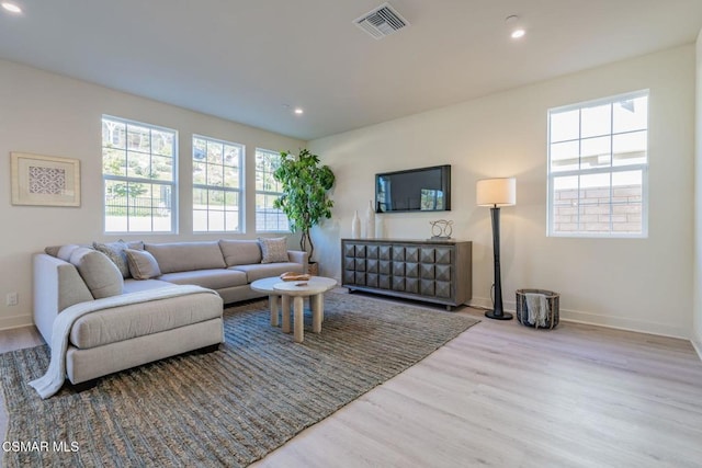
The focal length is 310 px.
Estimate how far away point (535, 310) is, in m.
3.207
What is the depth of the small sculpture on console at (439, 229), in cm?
443.0
